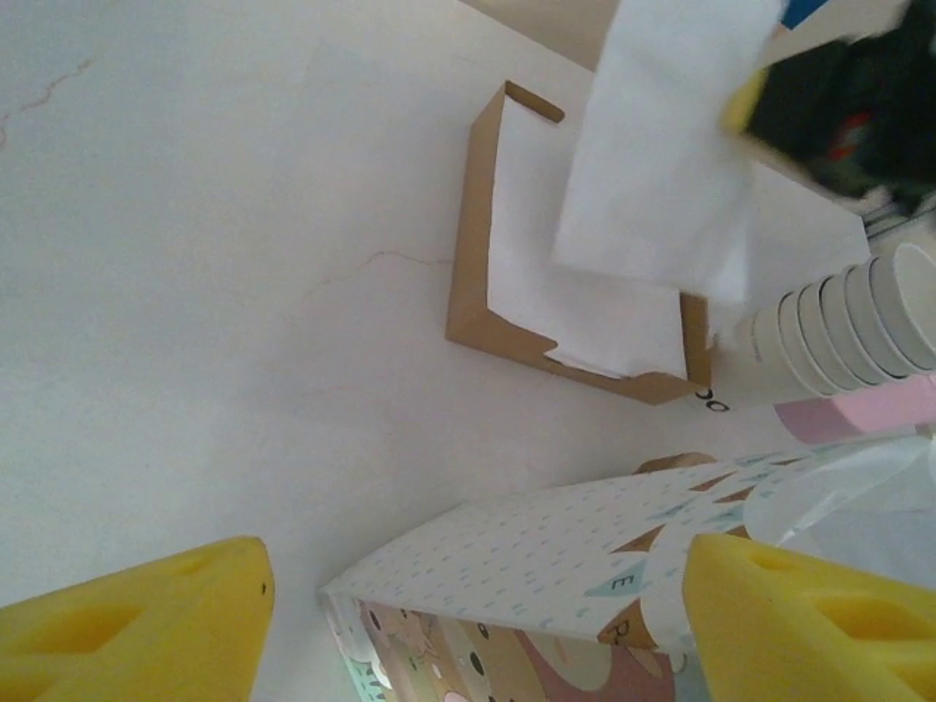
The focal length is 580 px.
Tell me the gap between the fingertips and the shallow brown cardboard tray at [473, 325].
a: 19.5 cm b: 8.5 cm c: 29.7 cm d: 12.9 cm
c

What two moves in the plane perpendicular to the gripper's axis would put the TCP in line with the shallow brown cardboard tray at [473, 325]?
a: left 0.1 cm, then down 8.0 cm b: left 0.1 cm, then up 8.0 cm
a

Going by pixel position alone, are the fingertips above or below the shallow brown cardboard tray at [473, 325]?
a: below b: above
a

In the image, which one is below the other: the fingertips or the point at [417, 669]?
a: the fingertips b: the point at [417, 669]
b

